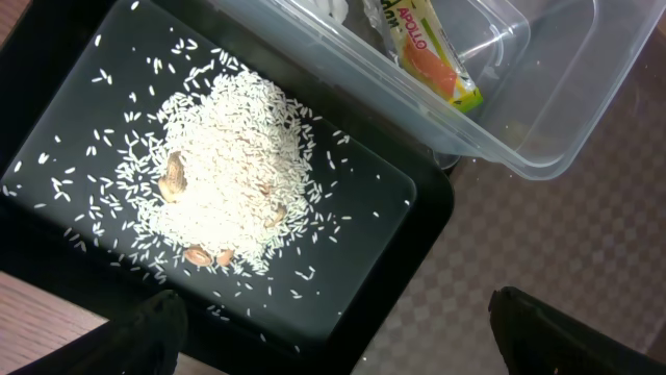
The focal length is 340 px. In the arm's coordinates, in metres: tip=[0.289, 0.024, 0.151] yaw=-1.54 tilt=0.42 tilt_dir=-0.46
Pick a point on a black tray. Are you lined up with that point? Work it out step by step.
Black tray: at (385, 246)
Spot straight below the gripper: (289, 215)
Error right in the image ≈ 0.075 m
Error up in the image ≈ -0.026 m
Image right, in the arm's axes = (cos(yaw), sin(yaw)) = (cos(-1.54), sin(-1.54)) = (0.031, -1.000)
Image up, in the arm's axes = (-sin(yaw), cos(yaw)) = (1.000, 0.031)
Move = error right × image right + error up × image up = 0.075 × (0.031, -1.000) + (-0.026) × (1.000, 0.031) = (-0.024, -0.076) m
Target = tip + move = (0.289, 0.024) + (-0.024, -0.076) = (0.265, -0.052) m
Distance to move = √((-0.024)² + (-0.076)²) = 0.080 m
Lined up (within 0.02 m)? 0.080 ≥ 0.02, so no
